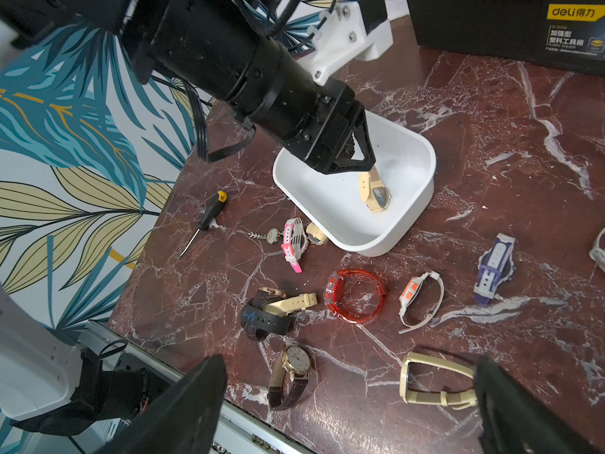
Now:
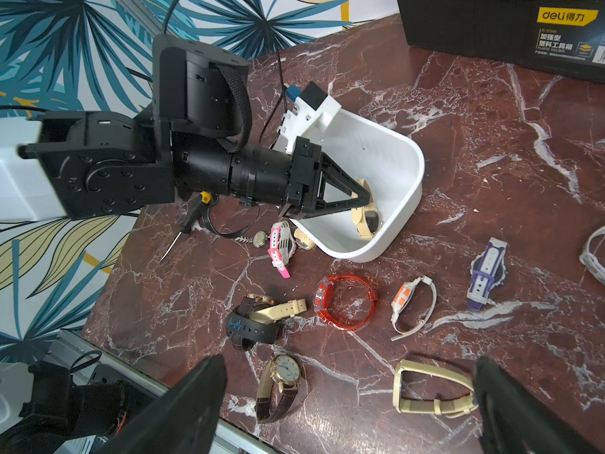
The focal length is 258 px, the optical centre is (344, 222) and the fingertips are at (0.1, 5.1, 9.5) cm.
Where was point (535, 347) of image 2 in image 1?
[543, 342]
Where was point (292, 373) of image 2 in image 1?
[303, 363]
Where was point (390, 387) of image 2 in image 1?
[397, 379]
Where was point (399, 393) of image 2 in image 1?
[406, 384]
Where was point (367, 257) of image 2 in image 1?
[377, 252]
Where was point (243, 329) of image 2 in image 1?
[257, 320]
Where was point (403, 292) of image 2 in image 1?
[411, 286]
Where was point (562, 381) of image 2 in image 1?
[570, 376]
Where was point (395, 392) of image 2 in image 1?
[402, 384]
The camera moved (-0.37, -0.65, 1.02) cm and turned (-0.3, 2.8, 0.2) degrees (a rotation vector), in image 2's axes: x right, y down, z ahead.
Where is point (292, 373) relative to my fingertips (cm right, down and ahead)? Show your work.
Match in image 1: (303, 363)
Lens distortion: small
Corrected for the turn = (303, 363) rotated by (0.3, -2.8, -0.2) degrees = (291, 363)
Disparity in y = 363 - 373 = -10 px
Pixels from centre = 363 - 222 = 141 px
Depth = (focal length · move down - pixels from centre · move ahead) / disparity = (258 · (-0.65) - 141 · 1.02) / (-10) = (-167.7 - 143.82) / (-10) = -311.52 / (-10) = 31.2 cm
Right of the camera ≈ -6.3 cm
Down from the camera ≈ 17.1 cm
Offset = (right, down, depth) - fingertips = (-6.3, 17.1, 31.2) - (0.1, 5.1, 9.5) = (-6.4, 12.0, 21.7) cm
Between the fingers? no
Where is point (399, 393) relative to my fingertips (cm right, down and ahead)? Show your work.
Match in image 1: (406, 384)
Lens distortion: small
Corrected for the turn = (406, 384) rotated by (0.3, -2.8, -0.2) degrees = (393, 380)
Disparity in y = 380 - 393 = -13 px
Pixels from centre = 380 - 222 = 158 px
Depth = (focal length · move down - pixels from centre · move ahead) / disparity = (258 · (-0.65) - 158 · 1.02) / (-13) = (-167.7 - 161.16) / (-13) = -328.86 / (-13) = 25.3 cm
Right of the camera ≈ 5.5 cm
Down from the camera ≈ 15.7 cm
Offset = (right, down, depth) - fingertips = (5.5, 15.7, 25.3) - (0.1, 5.1, 9.5) = (5.4, 10.6, 15.8) cm
Between the fingers? no
